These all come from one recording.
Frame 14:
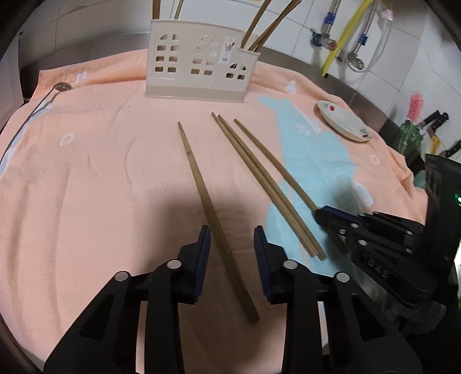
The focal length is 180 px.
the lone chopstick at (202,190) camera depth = 165mm
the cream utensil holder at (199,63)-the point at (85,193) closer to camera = The point at (85,193)
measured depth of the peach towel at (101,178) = 141mm
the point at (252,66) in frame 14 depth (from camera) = 266mm
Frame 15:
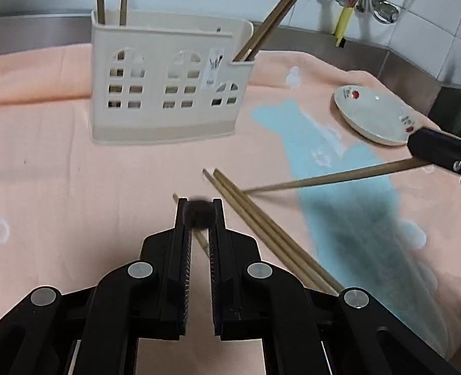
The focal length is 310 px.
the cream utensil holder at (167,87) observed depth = 320mm
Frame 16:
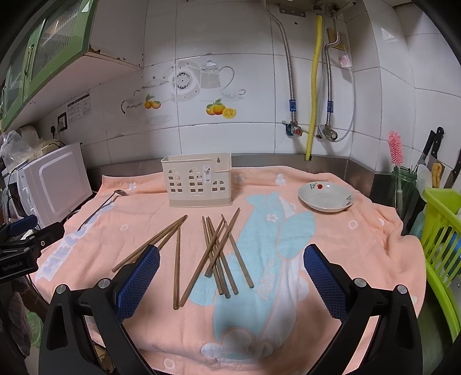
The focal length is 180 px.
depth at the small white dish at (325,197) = 513mm
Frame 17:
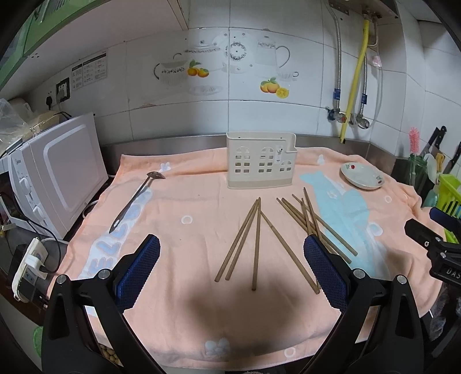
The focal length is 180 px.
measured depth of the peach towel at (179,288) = 236mm
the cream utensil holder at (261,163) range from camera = 455mm
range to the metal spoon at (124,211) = 372mm
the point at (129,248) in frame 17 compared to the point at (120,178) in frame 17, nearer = The point at (129,248) in frame 17
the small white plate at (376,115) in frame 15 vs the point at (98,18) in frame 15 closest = The point at (98,18) in frame 15
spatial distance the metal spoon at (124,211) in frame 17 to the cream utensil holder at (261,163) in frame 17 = 367mm
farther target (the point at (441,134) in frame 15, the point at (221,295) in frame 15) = The point at (441,134) in frame 15
